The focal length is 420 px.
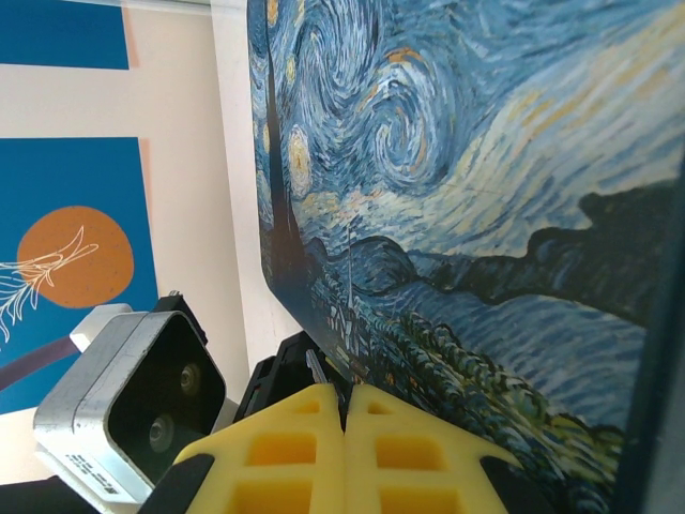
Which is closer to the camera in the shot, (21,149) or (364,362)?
(364,362)

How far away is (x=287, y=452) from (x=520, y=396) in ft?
0.131

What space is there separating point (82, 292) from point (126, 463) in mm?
675

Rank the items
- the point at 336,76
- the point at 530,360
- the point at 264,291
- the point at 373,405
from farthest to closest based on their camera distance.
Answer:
the point at 264,291
the point at 336,76
the point at 373,405
the point at 530,360

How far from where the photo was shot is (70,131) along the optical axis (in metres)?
0.654

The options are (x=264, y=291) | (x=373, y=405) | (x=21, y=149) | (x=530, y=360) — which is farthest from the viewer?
(x=21, y=149)

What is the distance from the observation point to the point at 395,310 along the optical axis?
9.2cm

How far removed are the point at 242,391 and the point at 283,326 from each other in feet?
1.242

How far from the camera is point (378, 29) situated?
86mm

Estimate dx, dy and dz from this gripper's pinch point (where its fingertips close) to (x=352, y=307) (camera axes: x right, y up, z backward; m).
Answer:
(0.002, 0.020, -0.017)

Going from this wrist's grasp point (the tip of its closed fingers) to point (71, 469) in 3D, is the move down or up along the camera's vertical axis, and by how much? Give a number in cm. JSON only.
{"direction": "down", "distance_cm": 2.2}

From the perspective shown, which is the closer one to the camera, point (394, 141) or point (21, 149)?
point (394, 141)

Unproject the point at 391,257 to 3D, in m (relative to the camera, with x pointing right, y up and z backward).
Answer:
(0.011, 0.000, -0.091)

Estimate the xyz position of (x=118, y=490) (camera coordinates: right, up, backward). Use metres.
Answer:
(-0.061, -0.064, -0.114)

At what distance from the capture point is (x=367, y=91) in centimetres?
9.2

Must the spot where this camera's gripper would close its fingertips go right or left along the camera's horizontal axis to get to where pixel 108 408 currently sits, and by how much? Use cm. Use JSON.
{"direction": "left", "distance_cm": 5.6}

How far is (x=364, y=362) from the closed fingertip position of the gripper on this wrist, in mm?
17

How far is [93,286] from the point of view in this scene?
0.680 m

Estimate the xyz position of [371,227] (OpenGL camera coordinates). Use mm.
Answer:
(7, 7, -96)

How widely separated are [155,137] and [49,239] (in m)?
0.231

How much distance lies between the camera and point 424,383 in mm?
86

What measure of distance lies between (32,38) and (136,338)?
2.430 ft

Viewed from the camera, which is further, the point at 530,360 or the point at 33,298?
the point at 33,298

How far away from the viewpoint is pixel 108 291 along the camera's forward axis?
689mm

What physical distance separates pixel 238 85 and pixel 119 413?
20.48 inches

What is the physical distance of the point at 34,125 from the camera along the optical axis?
635 millimetres

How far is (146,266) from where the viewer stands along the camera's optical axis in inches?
27.93
